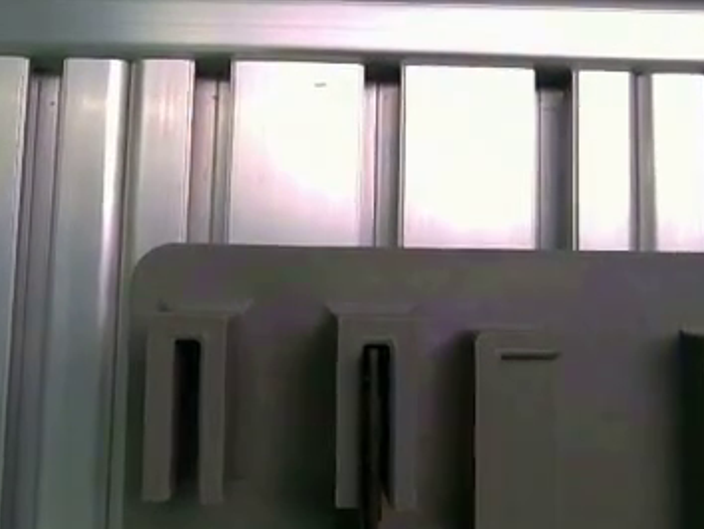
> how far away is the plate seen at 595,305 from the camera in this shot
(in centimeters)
Looking through the camera, the plate seen at 595,305 is about 17.6 cm away.
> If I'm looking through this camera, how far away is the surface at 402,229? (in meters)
The camera sees the surface at 402,229 at a depth of 0.179 m.
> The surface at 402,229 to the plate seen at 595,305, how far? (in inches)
Measured point to point, the surface at 402,229 and the plate seen at 595,305 are 1.7 in apart.
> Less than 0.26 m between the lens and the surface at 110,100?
yes
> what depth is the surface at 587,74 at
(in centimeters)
The surface at 587,74 sits 18.5 cm from the camera.
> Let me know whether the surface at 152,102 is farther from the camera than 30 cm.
no
